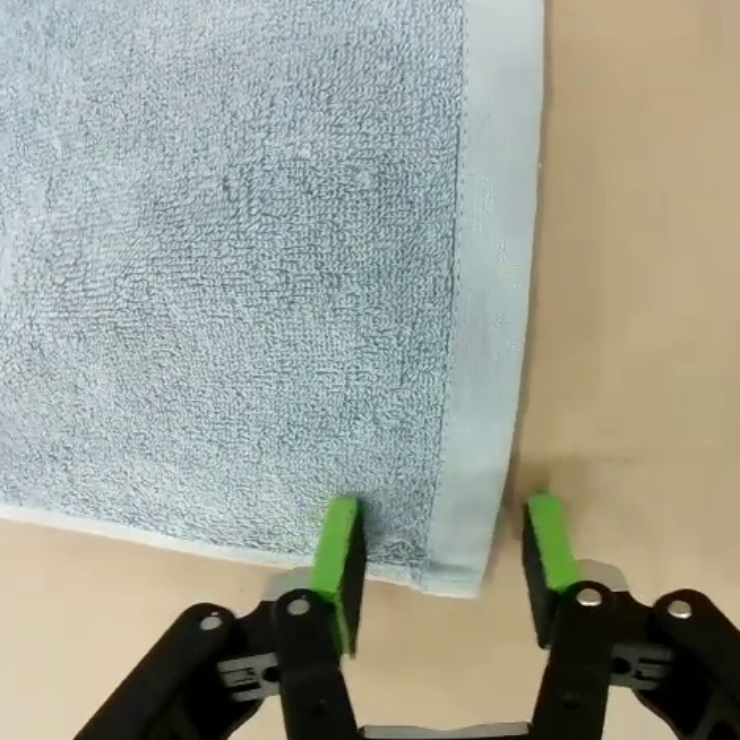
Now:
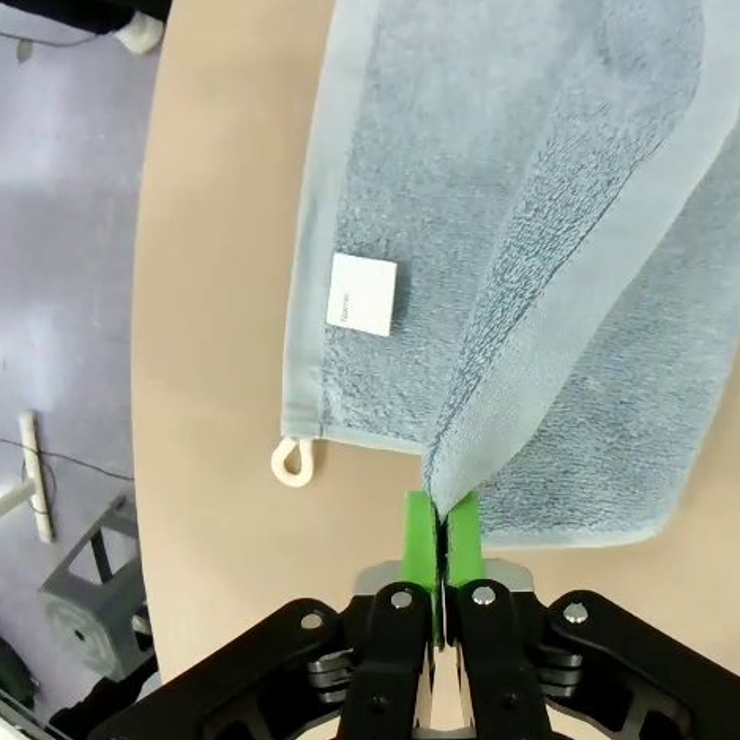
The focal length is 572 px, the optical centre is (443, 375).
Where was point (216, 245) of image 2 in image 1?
out of view
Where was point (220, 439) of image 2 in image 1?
out of view
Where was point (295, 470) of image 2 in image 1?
out of view
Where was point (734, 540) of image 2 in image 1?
[139, 577]
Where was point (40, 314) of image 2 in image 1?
out of view
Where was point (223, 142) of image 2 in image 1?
out of view
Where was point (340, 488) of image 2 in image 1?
out of view
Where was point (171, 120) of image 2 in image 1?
out of view
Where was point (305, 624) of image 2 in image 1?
on the gripper
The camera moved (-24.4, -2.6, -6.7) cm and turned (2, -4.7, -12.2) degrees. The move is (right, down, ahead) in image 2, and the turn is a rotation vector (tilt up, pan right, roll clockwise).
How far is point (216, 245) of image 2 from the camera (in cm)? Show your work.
In image 1: out of view, so can't triangulate
Estimated depth ≈ 24.9 cm
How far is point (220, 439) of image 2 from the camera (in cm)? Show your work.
In image 1: out of view, so can't triangulate
Estimated depth ≈ 28.0 cm
